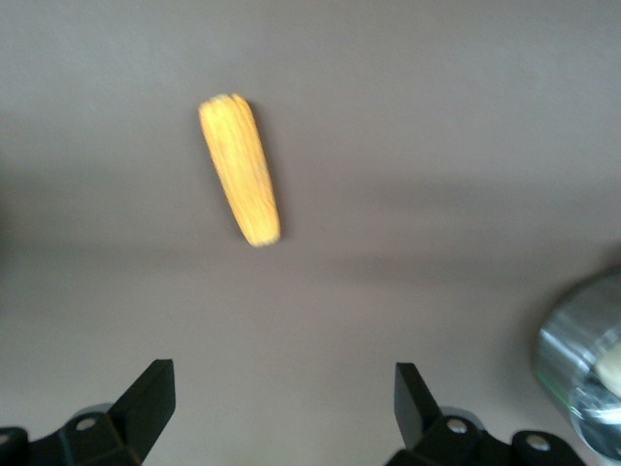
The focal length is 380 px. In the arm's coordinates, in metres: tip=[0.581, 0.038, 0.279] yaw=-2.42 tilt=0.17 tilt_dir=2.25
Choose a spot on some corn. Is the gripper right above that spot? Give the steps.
Corn: pixel (227, 121)
Going straight down, the gripper lands at: (302, 217)
Error right in the picture ≈ -0.069 m
Error up in the picture ≈ 0.106 m
Picture right, in the arm's axes = (cos(yaw), sin(yaw)) = (cos(-2.42), sin(-2.42)) = (-0.751, -0.661)
Picture up, in the arm's axes = (-sin(yaw), cos(yaw)) = (0.661, -0.751)
Move = error right * picture right + error up * picture up = -0.069 * (-0.751, -0.661) + 0.106 * (0.661, -0.751) = (0.122, -0.034) m
Goal = tip + move = (0.581, 0.038) + (0.122, -0.034) = (0.703, 0.004) m
Distance to move = sqrt(0.122^2 + (-0.034)^2) = 0.127 m
Lined up (within 0.02 m)? 0.127 >= 0.02, so no
